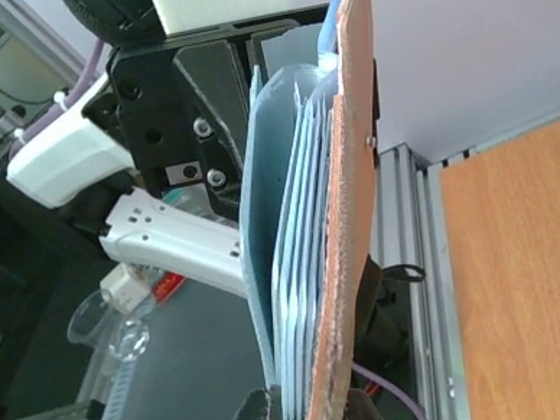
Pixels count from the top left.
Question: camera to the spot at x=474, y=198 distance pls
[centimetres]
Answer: roughly 65.5 centimetres

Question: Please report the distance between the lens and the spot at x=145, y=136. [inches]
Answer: roughly 8.8 inches

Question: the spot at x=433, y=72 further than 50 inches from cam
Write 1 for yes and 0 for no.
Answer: 0

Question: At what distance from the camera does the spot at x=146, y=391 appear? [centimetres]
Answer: roughly 80.8 centimetres

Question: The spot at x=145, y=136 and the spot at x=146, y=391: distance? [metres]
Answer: roughly 0.666 metres

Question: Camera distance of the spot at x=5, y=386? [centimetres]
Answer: roughly 284.8 centimetres

